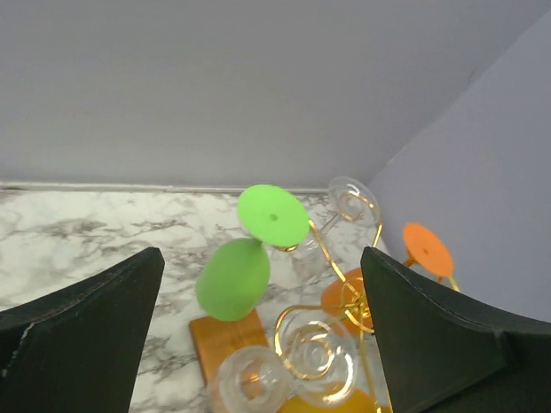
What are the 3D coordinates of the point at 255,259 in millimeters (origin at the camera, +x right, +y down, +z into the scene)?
(-21, 58, 380)

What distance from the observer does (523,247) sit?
0.681 meters

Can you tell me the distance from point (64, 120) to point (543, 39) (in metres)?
0.848

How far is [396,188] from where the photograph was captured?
3.088 ft

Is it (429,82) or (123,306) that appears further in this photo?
(429,82)

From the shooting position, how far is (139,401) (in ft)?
1.579

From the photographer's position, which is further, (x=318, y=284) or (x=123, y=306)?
(x=318, y=284)

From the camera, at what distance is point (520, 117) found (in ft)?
2.243

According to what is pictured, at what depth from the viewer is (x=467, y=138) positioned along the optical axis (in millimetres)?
774

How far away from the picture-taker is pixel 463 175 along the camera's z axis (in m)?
0.783

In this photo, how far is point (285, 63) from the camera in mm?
552

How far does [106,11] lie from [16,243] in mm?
367

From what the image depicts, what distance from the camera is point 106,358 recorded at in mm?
100

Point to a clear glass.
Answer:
(321,358)

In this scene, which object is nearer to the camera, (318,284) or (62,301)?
(62,301)

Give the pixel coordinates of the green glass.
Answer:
(232, 276)

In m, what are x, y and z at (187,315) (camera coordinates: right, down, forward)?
(-0.147, 0.184, 0.581)

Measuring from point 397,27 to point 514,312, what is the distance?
601mm

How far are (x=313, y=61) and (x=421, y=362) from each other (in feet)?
1.816
